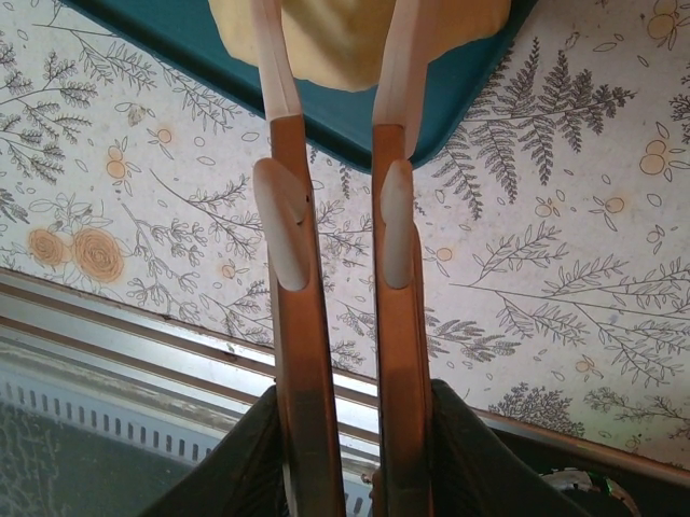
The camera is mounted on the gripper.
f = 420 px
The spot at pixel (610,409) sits 9.9 inches from the camera.
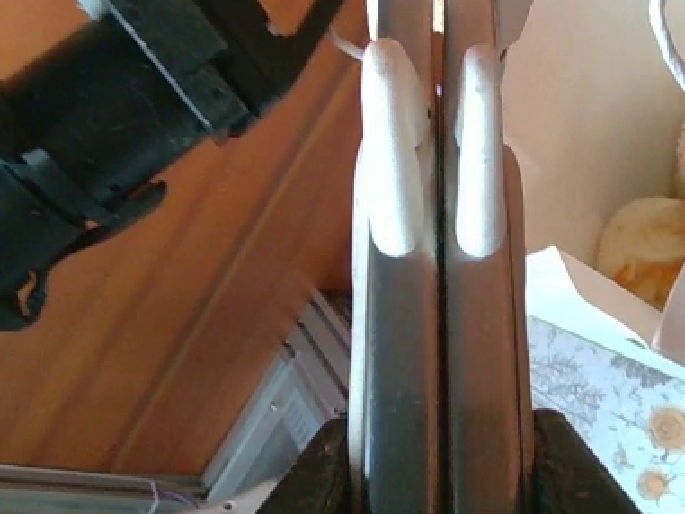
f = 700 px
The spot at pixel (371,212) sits 3.3 inches from the camera.
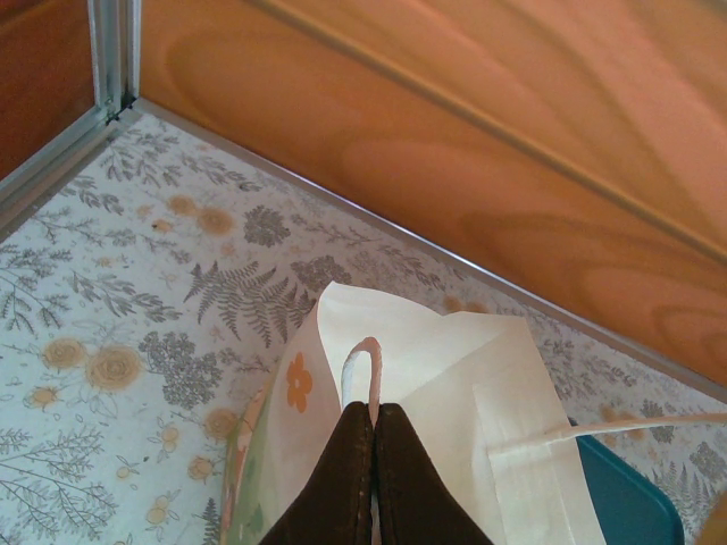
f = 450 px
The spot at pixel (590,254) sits 24.5 inches from the camera.
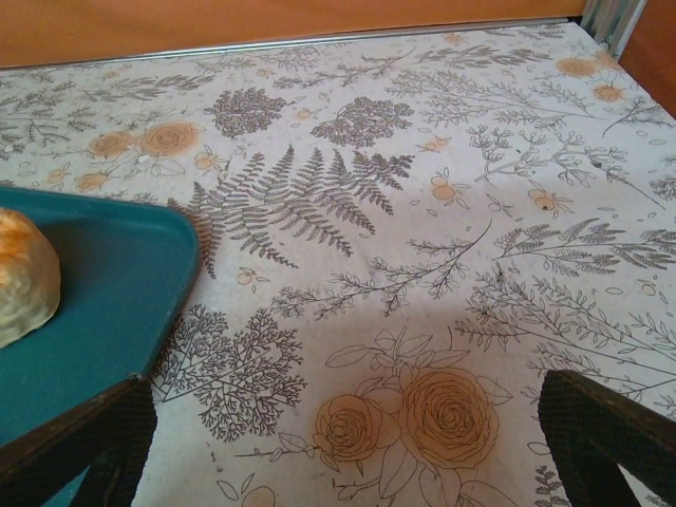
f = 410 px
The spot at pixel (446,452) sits 6.2 inches from the camera.
